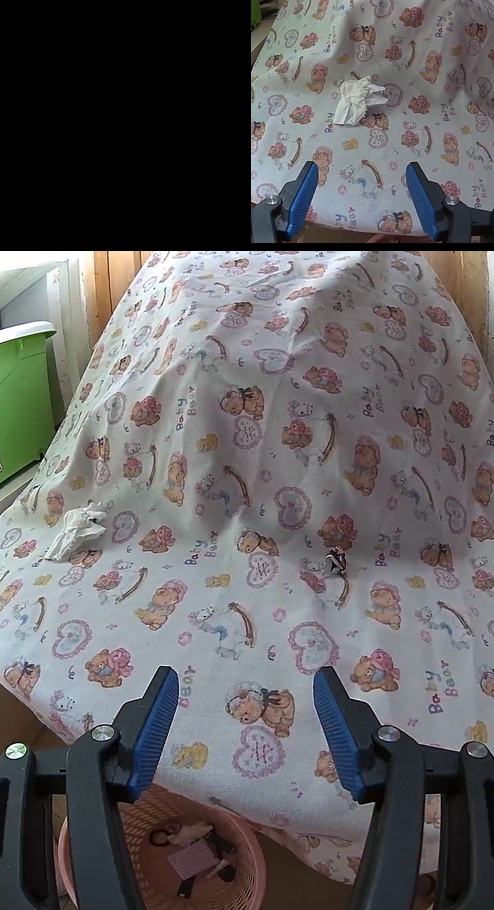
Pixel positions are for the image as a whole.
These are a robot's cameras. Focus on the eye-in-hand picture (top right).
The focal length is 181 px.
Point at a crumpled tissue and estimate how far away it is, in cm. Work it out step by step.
Position in the image: (357, 101)
Opposite edges: (334, 114), (376, 84)
Apparent span = √((376 - 334)² + (114 - 84)²) = 52 px
Physical span ≈ 6.7 cm
Distance from the camera = focal length · physical span / apparent span = 181 · 6.7 / 52 = 23.3 cm
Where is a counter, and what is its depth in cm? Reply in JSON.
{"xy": [392, 68], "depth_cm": 25.5}
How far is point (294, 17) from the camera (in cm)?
27.5
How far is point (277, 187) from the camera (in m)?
0.179
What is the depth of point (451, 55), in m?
0.223
